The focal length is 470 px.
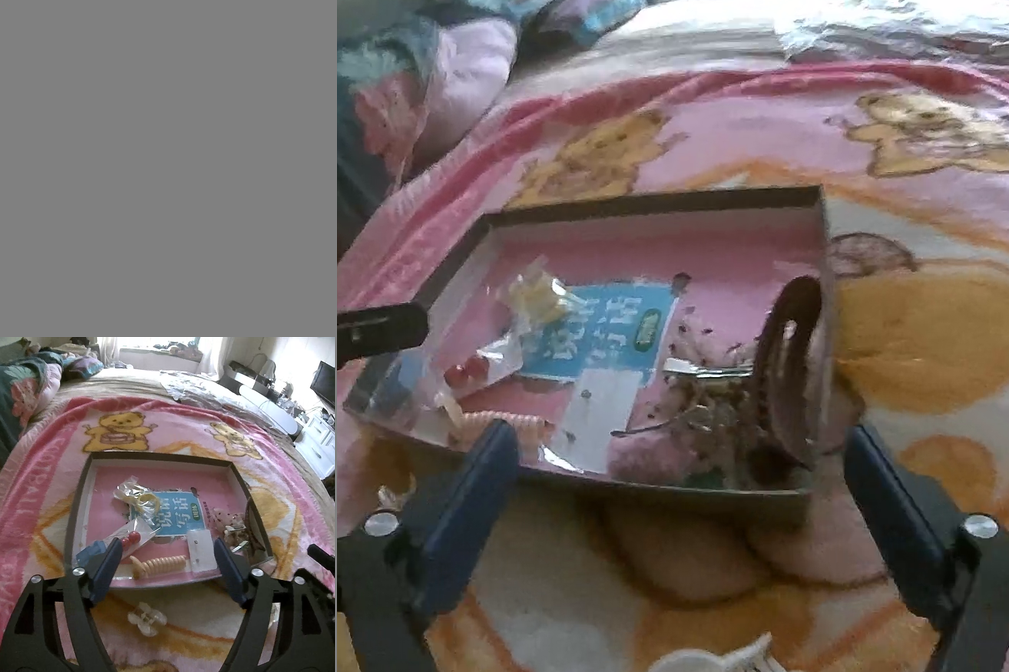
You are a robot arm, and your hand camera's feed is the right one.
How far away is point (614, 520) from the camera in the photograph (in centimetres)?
21.8

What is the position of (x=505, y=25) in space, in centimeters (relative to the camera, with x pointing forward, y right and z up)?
(91.8, -41.5, 75.3)

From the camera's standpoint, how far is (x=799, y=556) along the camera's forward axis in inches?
7.39

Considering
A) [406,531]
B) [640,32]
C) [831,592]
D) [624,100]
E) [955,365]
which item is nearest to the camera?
[406,531]

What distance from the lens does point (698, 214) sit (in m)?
0.349

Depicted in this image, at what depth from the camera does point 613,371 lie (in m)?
0.273

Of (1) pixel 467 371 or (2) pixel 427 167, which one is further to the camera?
(2) pixel 427 167

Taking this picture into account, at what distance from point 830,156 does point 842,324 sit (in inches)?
8.39

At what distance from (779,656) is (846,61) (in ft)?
2.215

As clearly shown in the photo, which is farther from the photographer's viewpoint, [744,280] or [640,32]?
[640,32]

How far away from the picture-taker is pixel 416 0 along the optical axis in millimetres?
1358

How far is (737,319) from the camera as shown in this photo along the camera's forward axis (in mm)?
289

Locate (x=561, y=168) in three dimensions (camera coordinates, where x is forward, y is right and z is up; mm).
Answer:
(512, -130, 192)

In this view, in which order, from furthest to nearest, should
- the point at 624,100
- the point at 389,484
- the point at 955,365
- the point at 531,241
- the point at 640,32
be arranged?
the point at 640,32, the point at 624,100, the point at 531,241, the point at 389,484, the point at 955,365

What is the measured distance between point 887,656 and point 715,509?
3.99 inches

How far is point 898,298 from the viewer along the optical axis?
0.271m

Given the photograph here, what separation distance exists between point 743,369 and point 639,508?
0.085 meters

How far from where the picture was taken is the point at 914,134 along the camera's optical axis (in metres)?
0.399

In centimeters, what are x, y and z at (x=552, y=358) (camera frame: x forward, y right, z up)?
(30.3, -7.9, -1.5)

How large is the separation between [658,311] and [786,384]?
11.7 centimetres

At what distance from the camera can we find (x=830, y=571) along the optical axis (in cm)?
17.9

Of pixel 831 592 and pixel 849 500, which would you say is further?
pixel 849 500

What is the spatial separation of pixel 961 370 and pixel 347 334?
0.944 feet
